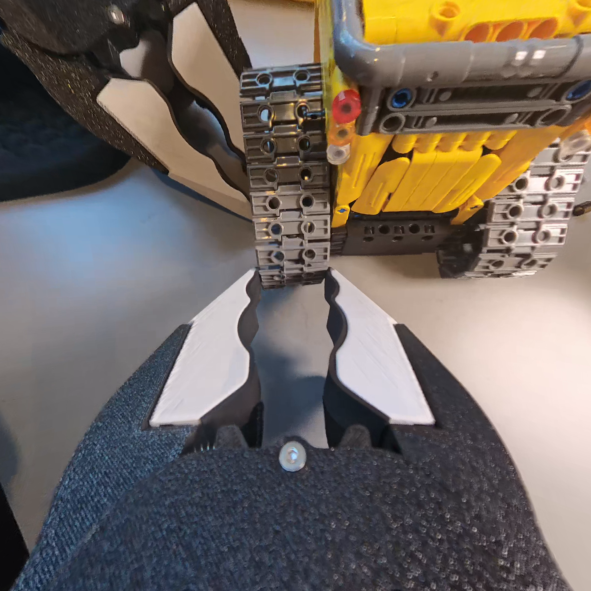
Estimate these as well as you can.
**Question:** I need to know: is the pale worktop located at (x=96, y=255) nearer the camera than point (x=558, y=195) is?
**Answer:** no

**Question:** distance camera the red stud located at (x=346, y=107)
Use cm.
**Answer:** 6.7cm

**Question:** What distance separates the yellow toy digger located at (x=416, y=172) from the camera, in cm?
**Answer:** 9.4cm

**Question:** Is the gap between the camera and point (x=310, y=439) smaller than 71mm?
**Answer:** no

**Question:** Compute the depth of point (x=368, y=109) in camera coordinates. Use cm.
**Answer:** 6.9cm

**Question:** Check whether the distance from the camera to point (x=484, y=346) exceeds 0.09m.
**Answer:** yes

